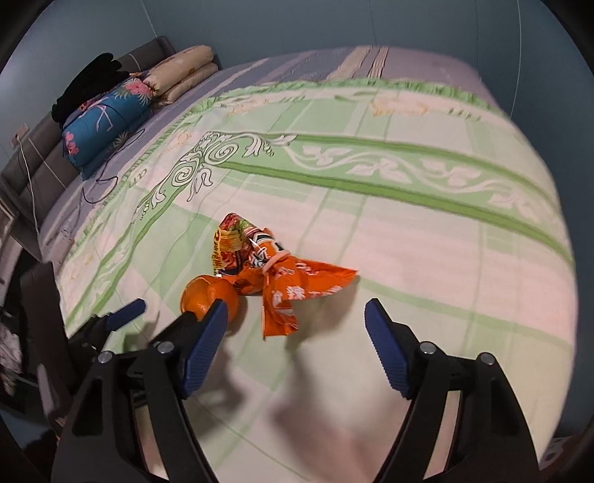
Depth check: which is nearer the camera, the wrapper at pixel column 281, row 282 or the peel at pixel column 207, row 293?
the wrapper
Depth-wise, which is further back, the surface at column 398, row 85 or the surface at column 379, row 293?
the surface at column 398, row 85
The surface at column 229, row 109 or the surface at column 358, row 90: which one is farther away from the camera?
the surface at column 229, row 109
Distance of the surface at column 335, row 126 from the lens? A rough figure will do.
13 in
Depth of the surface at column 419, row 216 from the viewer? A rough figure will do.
8 in
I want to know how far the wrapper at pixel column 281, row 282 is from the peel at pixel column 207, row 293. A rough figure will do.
3 in
